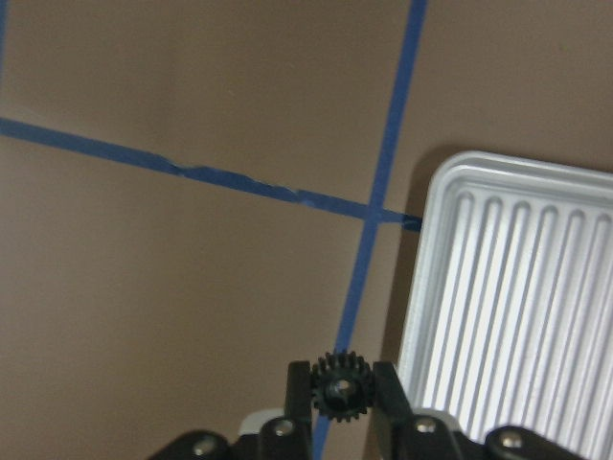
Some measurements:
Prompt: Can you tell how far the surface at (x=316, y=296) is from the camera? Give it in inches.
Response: 11.5 inches

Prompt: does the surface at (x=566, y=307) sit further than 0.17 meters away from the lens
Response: yes

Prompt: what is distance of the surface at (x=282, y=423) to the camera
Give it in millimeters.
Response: 113 millimeters

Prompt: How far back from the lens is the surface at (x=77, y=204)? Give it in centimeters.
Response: 27.1 centimeters

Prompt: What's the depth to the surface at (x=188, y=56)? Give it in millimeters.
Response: 262 millimeters

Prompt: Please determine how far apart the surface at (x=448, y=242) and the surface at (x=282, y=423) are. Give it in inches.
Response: 8.2 inches

